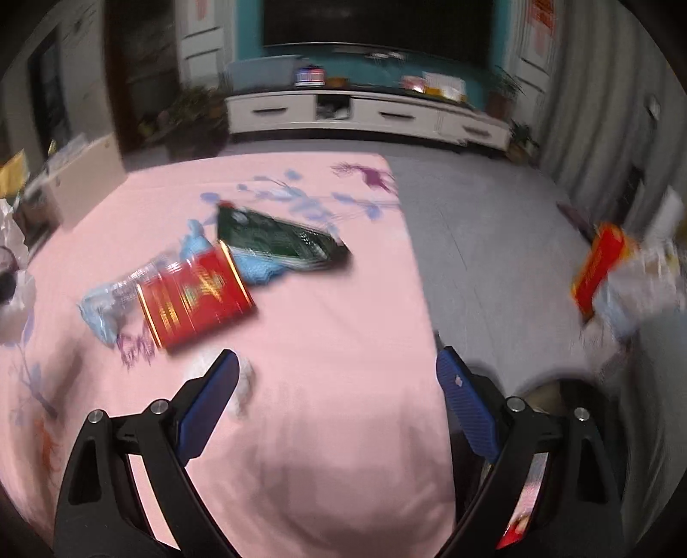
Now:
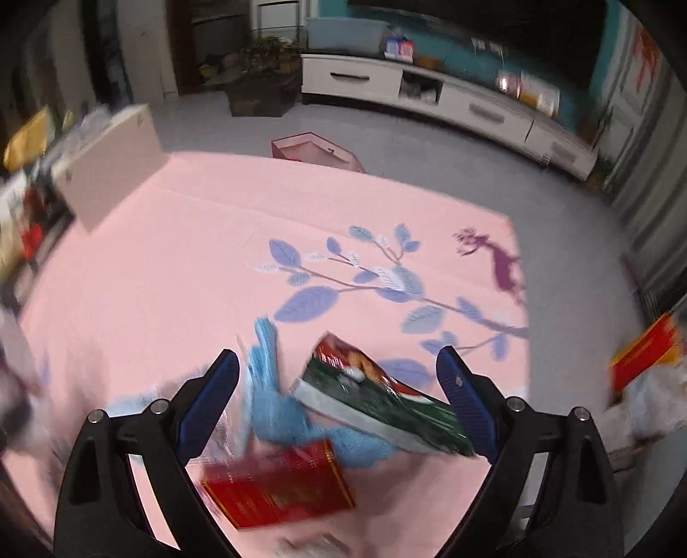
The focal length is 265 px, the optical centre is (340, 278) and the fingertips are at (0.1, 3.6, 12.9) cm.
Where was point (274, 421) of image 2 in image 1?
[192, 250]
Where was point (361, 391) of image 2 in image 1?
[251, 232]
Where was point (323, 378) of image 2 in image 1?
[228, 233]
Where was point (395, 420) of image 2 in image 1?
[279, 249]
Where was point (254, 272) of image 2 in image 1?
[191, 209]
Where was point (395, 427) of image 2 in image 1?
[280, 254]
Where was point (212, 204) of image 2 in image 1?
[162, 188]
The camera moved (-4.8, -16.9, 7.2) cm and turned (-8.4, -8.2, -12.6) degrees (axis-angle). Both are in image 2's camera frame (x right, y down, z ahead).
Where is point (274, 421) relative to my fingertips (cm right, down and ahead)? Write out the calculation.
Match in image 1: (192, 250)
Lens distortion: too large to triangulate
Depth ~ 14.5 cm
Right of the camera ~ -4.1 cm
Down from the camera ~ 9.0 cm
Offset = (right, down, depth) - fingertips = (-4.1, 9.0, 14.5) - (0.1, 3.6, 12.9) = (-4.2, 5.4, 1.6) cm
If I closed now, would that point be between the fingertips? no
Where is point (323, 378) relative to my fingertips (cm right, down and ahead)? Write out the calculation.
Match in image 1: (228, 233)
Lens distortion: too large to triangulate
Depth ~ 15.2 cm
Right of the camera ~ -1.0 cm
Down from the camera ~ 6.0 cm
Offset = (right, down, depth) - fingertips = (-1.0, 6.0, 15.2) - (0.1, 3.6, 12.9) = (-1.1, 2.4, 2.3) cm
If I closed now, would that point be between the fingertips? no
